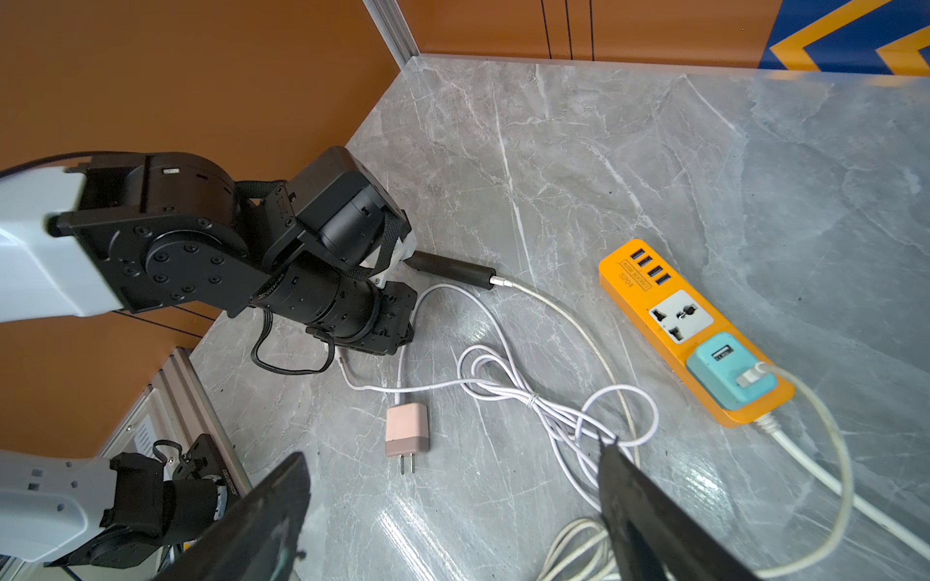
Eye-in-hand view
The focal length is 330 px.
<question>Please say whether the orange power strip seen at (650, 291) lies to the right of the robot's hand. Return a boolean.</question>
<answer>True</answer>
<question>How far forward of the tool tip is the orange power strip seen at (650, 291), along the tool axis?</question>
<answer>7.7 inches</answer>
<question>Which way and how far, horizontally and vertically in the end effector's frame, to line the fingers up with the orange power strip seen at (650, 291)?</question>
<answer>Right 6.8 inches and down 1.9 inches</answer>
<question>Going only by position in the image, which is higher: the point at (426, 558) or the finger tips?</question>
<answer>The finger tips</answer>
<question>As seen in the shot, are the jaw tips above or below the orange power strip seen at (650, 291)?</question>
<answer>Below</answer>
